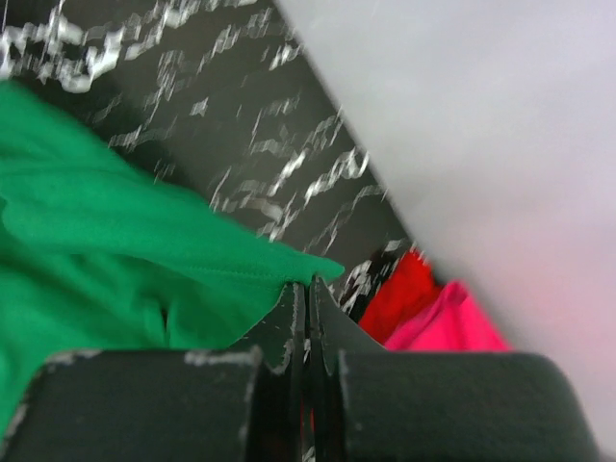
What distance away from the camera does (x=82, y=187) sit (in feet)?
0.659

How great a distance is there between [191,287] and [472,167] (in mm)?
255

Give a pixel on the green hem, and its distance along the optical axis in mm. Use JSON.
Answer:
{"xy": [192, 260], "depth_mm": 173}

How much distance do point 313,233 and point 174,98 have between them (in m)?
0.183

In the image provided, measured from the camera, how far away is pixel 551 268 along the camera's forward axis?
323 mm

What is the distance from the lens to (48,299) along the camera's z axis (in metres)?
0.265

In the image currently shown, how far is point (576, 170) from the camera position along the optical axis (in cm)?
25.6

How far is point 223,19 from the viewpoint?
35.4cm

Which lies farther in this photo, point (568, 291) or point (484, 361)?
point (568, 291)

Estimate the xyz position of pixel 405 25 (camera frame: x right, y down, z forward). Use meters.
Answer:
(0.072, -0.162, 0.288)

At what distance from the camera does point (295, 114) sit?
1.266 ft

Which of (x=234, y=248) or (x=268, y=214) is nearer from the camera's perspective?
(x=234, y=248)

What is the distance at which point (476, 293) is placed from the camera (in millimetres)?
422

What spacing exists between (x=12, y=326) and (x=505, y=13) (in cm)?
38.6

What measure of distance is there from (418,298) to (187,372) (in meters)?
0.387

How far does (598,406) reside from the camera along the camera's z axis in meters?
0.385

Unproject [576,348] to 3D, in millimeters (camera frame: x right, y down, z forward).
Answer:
(254, 109, 359)

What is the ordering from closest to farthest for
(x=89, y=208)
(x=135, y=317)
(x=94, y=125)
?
(x=89, y=208), (x=135, y=317), (x=94, y=125)
